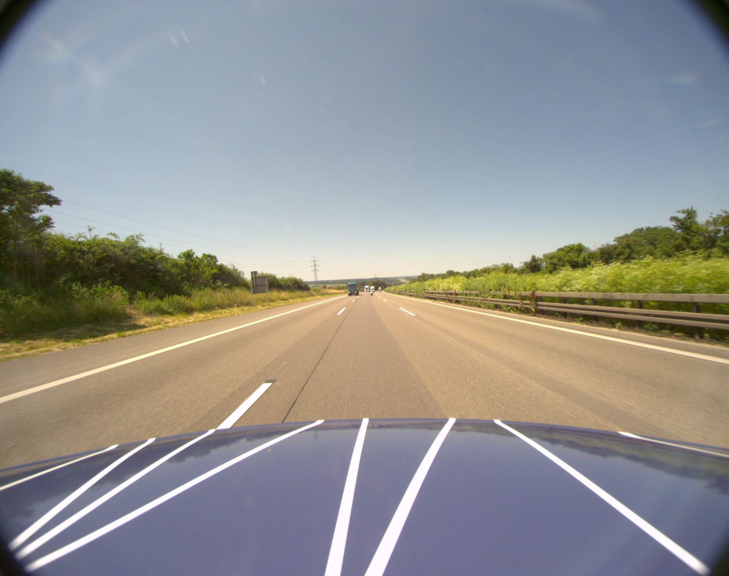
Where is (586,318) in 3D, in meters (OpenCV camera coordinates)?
(7.49, 0.95, 8.69)

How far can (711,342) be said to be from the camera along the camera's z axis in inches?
231

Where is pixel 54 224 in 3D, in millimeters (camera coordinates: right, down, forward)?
(-15759, -3349, 12950)

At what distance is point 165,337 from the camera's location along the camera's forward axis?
10.2 m

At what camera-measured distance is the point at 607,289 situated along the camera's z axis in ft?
27.5

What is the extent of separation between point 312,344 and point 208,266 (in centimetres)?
2632

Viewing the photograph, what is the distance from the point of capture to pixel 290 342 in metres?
8.40

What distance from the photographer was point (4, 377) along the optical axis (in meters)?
5.70

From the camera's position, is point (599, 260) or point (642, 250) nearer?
point (642, 250)

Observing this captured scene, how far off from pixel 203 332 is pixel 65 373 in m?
5.37

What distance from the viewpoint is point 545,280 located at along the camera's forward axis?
11.7 meters

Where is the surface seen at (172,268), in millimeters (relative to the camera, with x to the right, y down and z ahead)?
(-16739, -1949, 22151)

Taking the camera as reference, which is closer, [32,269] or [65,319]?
[65,319]

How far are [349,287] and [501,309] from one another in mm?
55340

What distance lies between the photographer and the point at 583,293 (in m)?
9.24

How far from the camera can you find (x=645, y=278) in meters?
7.10

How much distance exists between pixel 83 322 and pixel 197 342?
734 centimetres

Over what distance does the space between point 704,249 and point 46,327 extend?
4944 centimetres

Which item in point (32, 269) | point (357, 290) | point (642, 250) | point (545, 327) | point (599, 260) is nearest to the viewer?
point (545, 327)

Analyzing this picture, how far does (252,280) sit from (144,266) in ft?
52.2

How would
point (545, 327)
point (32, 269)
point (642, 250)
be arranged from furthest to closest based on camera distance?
1. point (642, 250)
2. point (32, 269)
3. point (545, 327)

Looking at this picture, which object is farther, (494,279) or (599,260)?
(599,260)

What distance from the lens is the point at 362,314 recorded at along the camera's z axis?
16.4 meters
